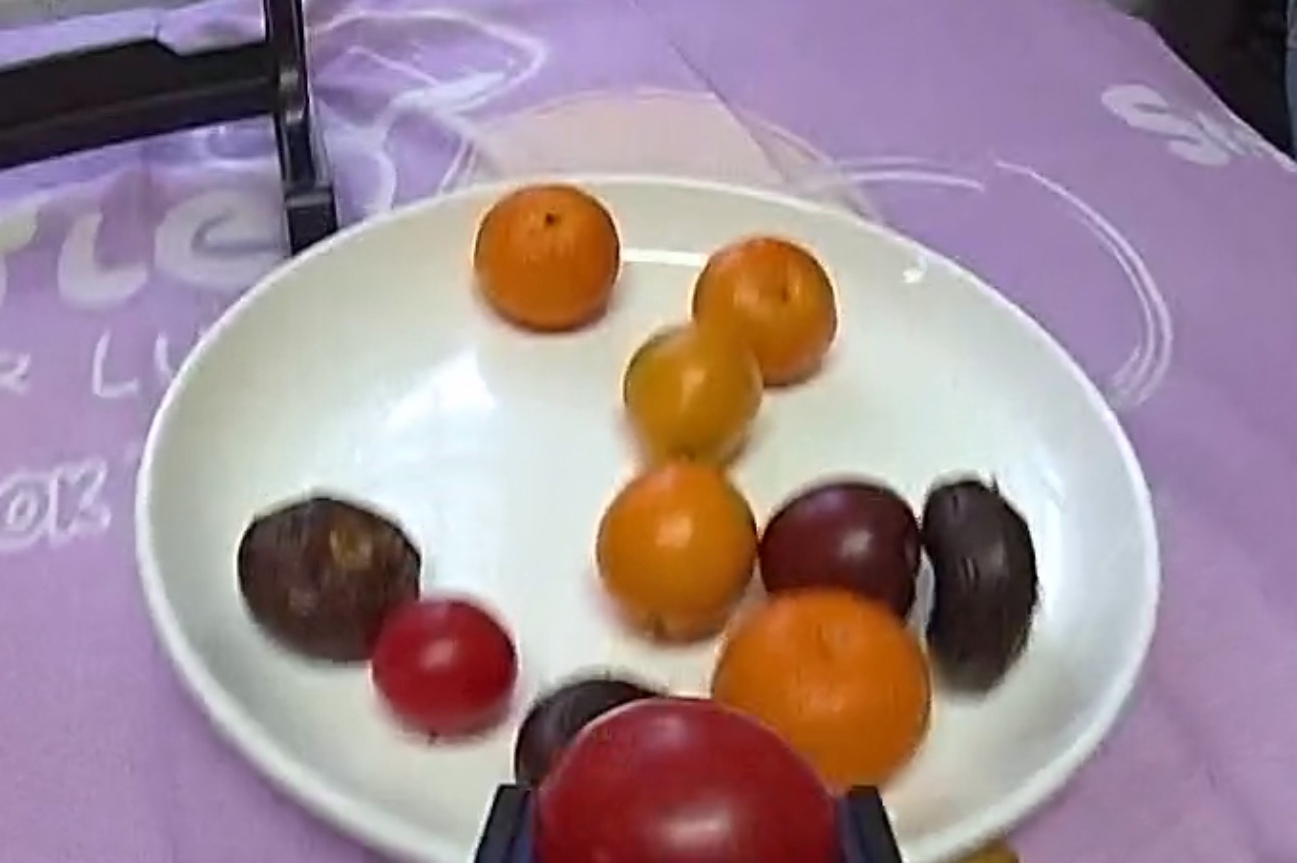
Prompt: With a horizontal ruler's zero at the left edge of the photo, which has the smaller reading, the orange near (831, 669) or the small red tomato near (438, 661)?
Response: the small red tomato

Prompt: Putting the small red tomato near (438, 661) into the spot the orange near (831, 669) currently occupies means moving it which way in the image, right or left?
Response: right

Prompt: For a narrow frame that holds only half the photo, left or right, which half should go in so the part of the white plate near (365, 377) is excluded?
Response: right

Prompt: Suppose a toy car drives from the white plate near (365, 377) straight to the photo's right side. Does it have to cross the middle of the photo?
Response: yes

